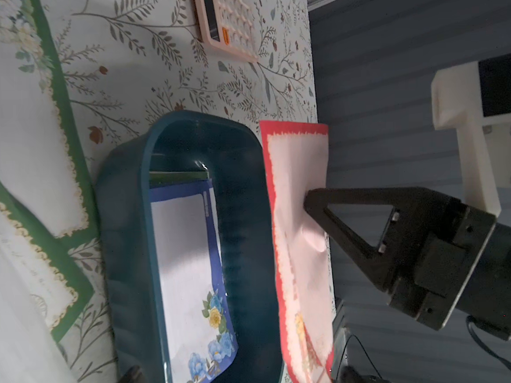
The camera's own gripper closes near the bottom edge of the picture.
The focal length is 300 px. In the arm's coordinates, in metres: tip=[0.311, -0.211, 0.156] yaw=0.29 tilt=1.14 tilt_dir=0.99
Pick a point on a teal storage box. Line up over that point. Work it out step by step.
Teal storage box: at (123, 242)
Going straight down, the gripper lands at: (29, 332)
Offset right in the image ≈ 0.031 m
Offset up in the image ≈ 0.047 m
Image right, in the arm's axes = (cos(yaw), sin(yaw)) = (cos(0.29), sin(0.29)) = (0.958, 0.286)
Image up, in the arm's axes = (-sin(yaw), cos(yaw)) = (-0.286, 0.958)
Move = offset right × image right + offset up × image up = 0.031 × (0.958, 0.286) + 0.047 × (-0.286, 0.958) = (0.016, 0.054) m
Goal = tip + move = (0.311, -0.211) + (0.016, 0.054) = (0.327, -0.157) m
Distance to move = √(0.016² + 0.054²) = 0.056 m
Lined up already (within 0.02 m)? 0.056 ≥ 0.02, so no
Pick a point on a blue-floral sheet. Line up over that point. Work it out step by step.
Blue-floral sheet: at (183, 269)
Going straight down, the gripper lands at: (29, 332)
Offset right in the image ≈ 0.110 m
Offset up in the image ≈ 0.031 m
Image right, in the arm's axes = (cos(yaw), sin(yaw)) = (cos(0.29), sin(0.29)) = (0.958, 0.286)
Image up, in the arm's axes = (-sin(yaw), cos(yaw)) = (-0.286, 0.958)
Move = offset right × image right + offset up × image up = 0.110 × (0.958, 0.286) + 0.031 × (-0.286, 0.958) = (0.097, 0.061) m
Goal = tip + move = (0.311, -0.211) + (0.097, 0.061) = (0.408, -0.150) m
Distance to move = √(0.097² + 0.061²) = 0.115 m
Lined up already (within 0.02 m)? 0.115 ≥ 0.02, so no
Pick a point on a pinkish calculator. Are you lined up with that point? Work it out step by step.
Pinkish calculator: at (223, 9)
Going straight down, the gripper lands at: (29, 332)
Offset right in the image ≈ 0.156 m
Offset up in the image ≈ 0.299 m
Image right, in the arm's axes = (cos(yaw), sin(yaw)) = (cos(0.29), sin(0.29)) = (0.958, 0.286)
Image up, in the arm's axes = (-sin(yaw), cos(yaw)) = (-0.286, 0.958)
Move = offset right × image right + offset up × image up = 0.156 × (0.958, 0.286) + 0.299 × (-0.286, 0.958) = (0.064, 0.331) m
Goal = tip + move = (0.311, -0.211) + (0.064, 0.331) = (0.375, 0.120) m
Distance to move = √(0.064² + 0.331²) = 0.337 m
Lined up (within 0.02 m)? 0.337 ≥ 0.02, so no
